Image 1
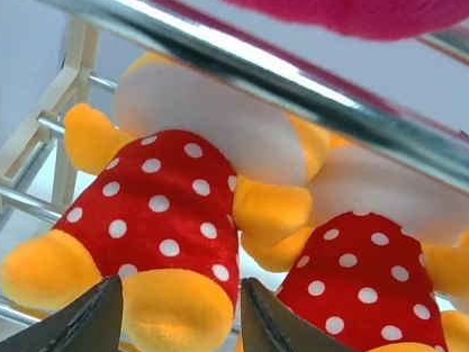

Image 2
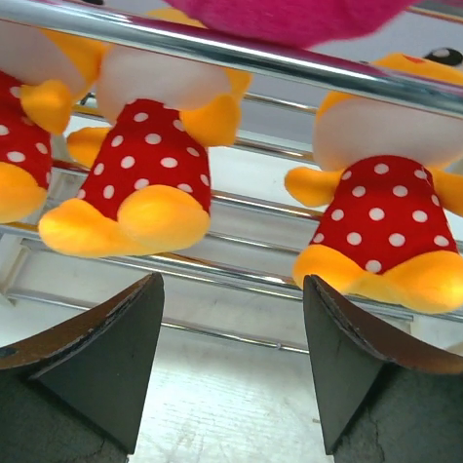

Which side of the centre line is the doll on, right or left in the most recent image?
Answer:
Left.
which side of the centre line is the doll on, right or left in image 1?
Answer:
Right.
